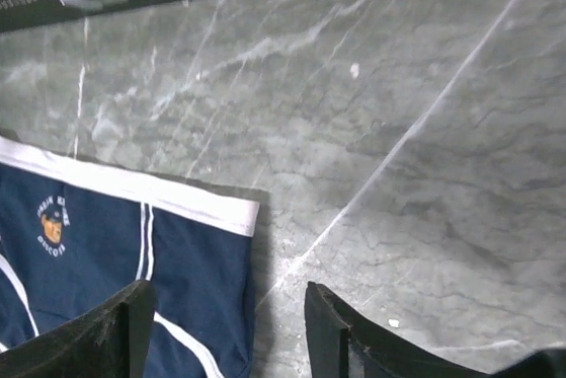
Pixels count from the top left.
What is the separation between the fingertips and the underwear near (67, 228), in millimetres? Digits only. 171
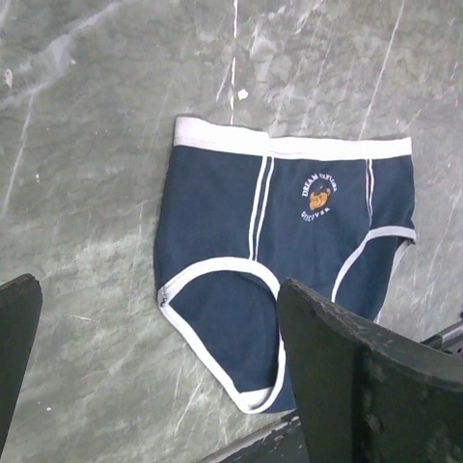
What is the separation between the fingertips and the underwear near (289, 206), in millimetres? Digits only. 178
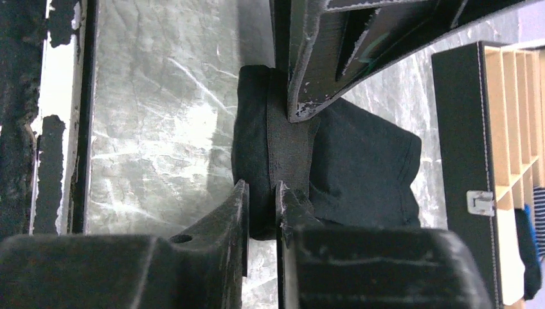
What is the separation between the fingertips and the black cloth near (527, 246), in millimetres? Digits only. 400
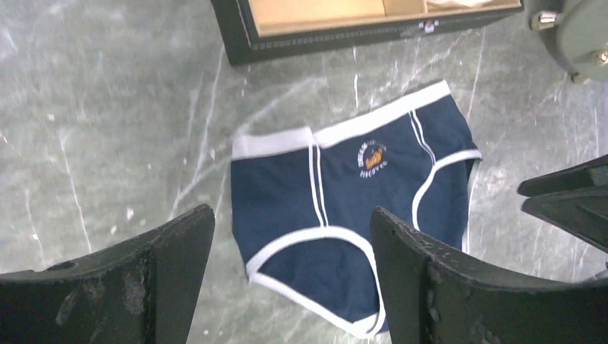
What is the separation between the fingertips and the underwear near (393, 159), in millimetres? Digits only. 190
